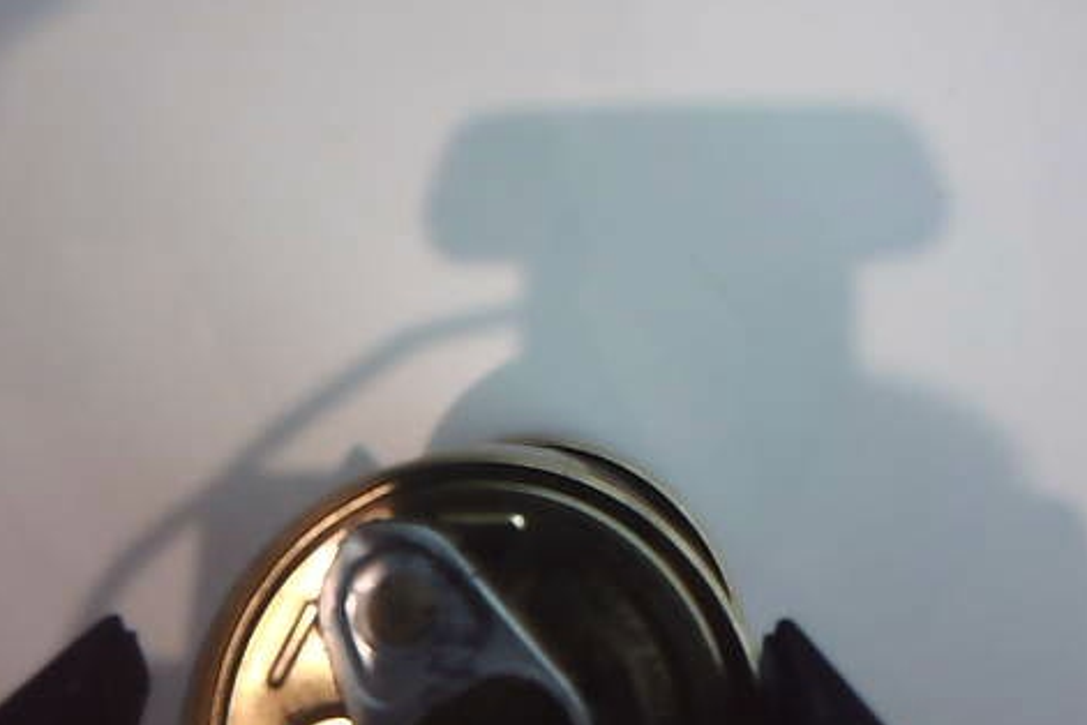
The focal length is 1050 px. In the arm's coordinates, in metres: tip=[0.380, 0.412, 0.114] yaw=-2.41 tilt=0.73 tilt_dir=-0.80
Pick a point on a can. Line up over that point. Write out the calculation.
Can: pixel (601, 578)
Spot straight below the gripper: (459, 657)
Error right in the image ≈ 0.013 m
Error up in the image ≈ 0.008 m
Image right, in the arm's axes = (cos(yaw), sin(yaw)) = (cos(-2.41), sin(-2.41)) = (-0.744, -0.668)
Image up, in the arm's axes = (-sin(yaw), cos(yaw)) = (0.668, -0.744)
Move = error right * image right + error up * image up = 0.013 * (-0.744, -0.668) + 0.008 * (0.668, -0.744) = (-0.004, -0.015) m
New position = tip + move = (0.380, 0.412) + (-0.004, -0.015) = (0.376, 0.397) m
Distance to move = sqrt((-0.004)^2 + (-0.015)^2) = 0.016 m
Lined up already (within 0.02 m)? 0.016 < 0.02, so yes
